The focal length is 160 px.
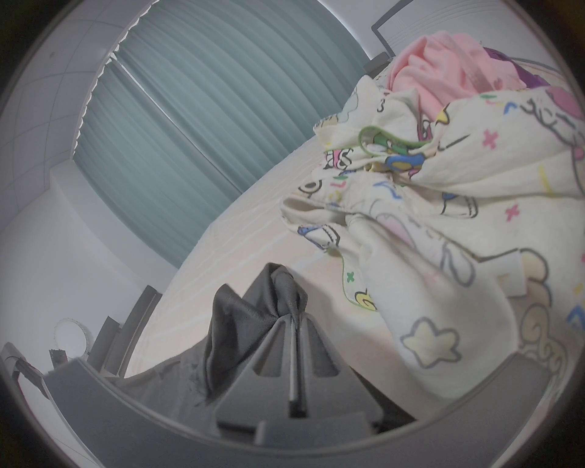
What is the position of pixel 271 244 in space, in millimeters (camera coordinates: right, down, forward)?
(-30, 15, 229)

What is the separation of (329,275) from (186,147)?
1.765 metres

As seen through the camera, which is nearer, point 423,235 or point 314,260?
point 423,235

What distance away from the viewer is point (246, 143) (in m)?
1.267

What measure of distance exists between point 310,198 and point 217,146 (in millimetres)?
1565

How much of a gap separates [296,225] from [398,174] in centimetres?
8.2

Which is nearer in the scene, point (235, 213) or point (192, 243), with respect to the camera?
point (235, 213)

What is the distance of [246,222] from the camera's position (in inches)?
16.47

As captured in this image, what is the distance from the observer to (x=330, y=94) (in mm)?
1056

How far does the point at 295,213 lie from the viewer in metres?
0.108

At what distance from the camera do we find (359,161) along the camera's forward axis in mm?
116

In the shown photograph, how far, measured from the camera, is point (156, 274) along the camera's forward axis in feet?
5.888

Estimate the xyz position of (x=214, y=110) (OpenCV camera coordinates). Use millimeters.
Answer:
(-679, -1082, 1073)

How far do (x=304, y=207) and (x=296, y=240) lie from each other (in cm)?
8.9

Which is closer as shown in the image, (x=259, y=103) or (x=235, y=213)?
(x=235, y=213)

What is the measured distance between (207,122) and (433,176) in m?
1.668

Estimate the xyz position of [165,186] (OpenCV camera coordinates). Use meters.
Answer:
(-1.423, -0.537, 1.442)

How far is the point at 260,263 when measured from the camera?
21.2 centimetres

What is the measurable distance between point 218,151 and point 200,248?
3.394 ft

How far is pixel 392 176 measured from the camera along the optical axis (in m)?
0.104

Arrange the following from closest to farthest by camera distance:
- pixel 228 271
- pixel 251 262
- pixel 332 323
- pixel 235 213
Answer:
pixel 332 323 → pixel 251 262 → pixel 228 271 → pixel 235 213

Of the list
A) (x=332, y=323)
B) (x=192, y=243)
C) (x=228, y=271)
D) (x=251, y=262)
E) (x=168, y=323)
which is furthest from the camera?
(x=192, y=243)

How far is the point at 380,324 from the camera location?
0.250 ft
